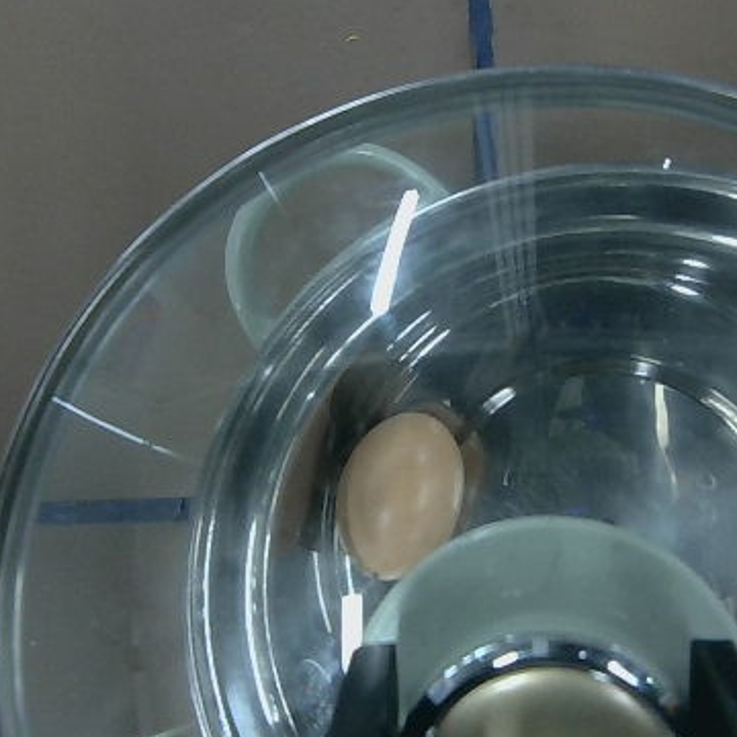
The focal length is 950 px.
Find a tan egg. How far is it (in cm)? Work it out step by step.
Pixel: (400, 484)
Endpoints: (348, 545), (453, 441)
Size in pixels = √((453 − 348)² + (545 − 441)²) = 148 px
Actual size ≈ 4.7 cm
Depth = focal length × actual size ÷ size in pixels = 950 × 4.7 ÷ 148 = 30.2 cm
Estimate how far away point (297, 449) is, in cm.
26.5
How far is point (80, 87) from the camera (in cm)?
40.5
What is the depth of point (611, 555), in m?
0.160
